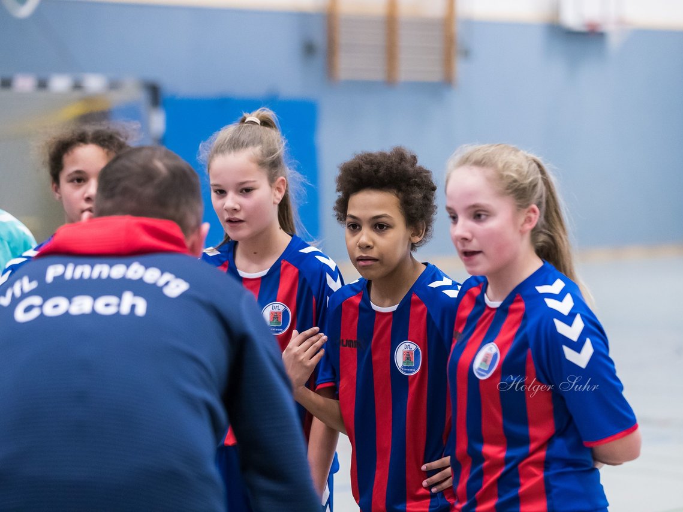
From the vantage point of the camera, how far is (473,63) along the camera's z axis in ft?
92.8

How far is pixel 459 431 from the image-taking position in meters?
4.29

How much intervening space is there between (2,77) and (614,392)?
51.5ft

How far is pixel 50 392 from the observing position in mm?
2733

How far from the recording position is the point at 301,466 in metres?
2.99

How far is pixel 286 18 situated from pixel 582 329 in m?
21.7

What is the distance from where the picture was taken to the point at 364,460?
16.7 ft

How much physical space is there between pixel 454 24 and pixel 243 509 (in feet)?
74.3

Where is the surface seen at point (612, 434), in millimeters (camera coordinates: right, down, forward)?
(536, 354, 3881)

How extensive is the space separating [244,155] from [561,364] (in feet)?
6.13

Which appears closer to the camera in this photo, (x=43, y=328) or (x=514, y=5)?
(x=43, y=328)

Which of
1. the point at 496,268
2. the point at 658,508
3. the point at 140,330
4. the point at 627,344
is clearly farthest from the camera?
the point at 627,344

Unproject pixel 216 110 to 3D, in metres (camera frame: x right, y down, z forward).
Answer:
(-1.53, -1.77, 24.00)

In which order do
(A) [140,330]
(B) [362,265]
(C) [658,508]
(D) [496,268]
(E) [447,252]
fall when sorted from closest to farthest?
(A) [140,330] → (D) [496,268] → (B) [362,265] → (C) [658,508] → (E) [447,252]

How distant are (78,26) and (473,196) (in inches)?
733

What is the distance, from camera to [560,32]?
29.8 meters

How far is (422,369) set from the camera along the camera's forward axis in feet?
16.3

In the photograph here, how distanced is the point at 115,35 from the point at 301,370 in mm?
18432

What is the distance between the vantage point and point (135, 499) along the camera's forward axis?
106 inches

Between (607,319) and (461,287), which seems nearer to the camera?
(461,287)

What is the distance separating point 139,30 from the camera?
2333 cm

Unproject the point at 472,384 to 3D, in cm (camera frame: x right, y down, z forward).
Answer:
(28, 27, 419)
